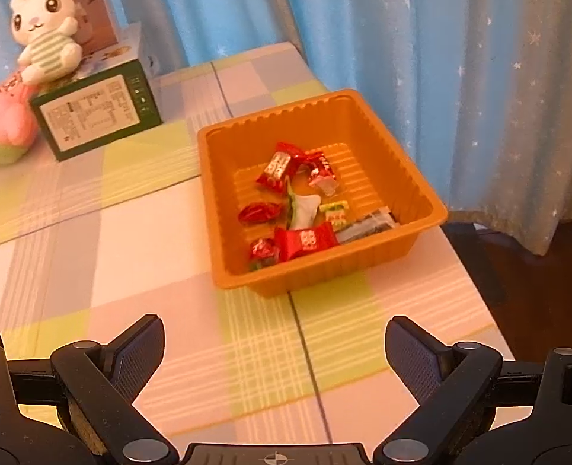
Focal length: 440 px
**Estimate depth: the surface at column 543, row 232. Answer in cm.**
Estimated at 121.9 cm.

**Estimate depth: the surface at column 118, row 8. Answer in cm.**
Estimated at 81.9 cm.

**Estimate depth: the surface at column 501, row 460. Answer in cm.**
Estimated at 5.3 cm.

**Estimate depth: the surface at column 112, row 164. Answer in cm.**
Estimated at 65.9 cm.

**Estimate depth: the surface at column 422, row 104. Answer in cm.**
Estimated at 105.3 cm.

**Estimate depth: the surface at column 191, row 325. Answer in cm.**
Estimated at 42.7 cm.

